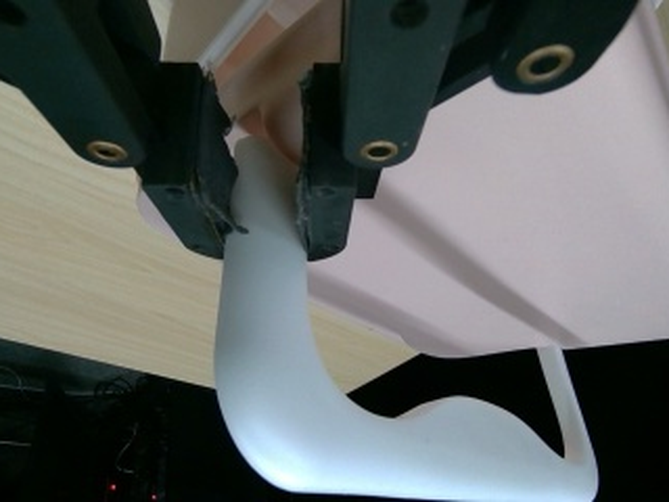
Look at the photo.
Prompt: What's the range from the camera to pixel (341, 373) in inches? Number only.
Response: 24.6

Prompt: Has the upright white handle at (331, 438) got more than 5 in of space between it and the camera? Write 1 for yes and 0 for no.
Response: 0

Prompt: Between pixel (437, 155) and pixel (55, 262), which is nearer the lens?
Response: pixel (437, 155)

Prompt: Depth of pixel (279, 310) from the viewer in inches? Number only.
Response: 3.3

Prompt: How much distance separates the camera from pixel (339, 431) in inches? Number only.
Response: 3.1

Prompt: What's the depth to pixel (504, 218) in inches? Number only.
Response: 5.2

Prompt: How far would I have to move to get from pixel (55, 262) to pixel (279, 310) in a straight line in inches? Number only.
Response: 14.4

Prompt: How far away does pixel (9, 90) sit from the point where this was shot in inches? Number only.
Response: 10.2

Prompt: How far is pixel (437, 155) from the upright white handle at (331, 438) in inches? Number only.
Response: 2.5

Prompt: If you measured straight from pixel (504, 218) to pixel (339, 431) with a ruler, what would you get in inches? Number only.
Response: 3.3

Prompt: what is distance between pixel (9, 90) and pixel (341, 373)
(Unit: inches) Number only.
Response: 19.5

